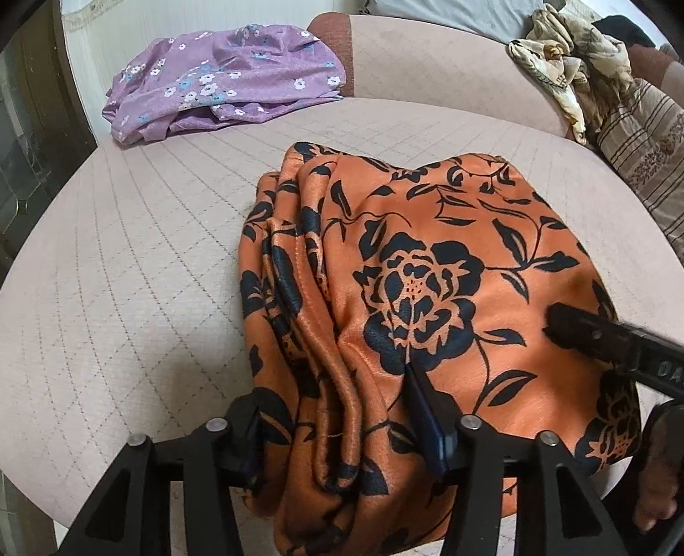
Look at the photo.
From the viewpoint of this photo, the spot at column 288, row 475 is 7.7 centimeters away.
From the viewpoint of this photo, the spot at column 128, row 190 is 28.4 centimeters away.
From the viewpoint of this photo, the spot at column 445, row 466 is 6.0 centimeters away.
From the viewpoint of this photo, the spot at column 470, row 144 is 36.8 centimeters away.
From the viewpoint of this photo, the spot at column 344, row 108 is 44.0 centimeters away.
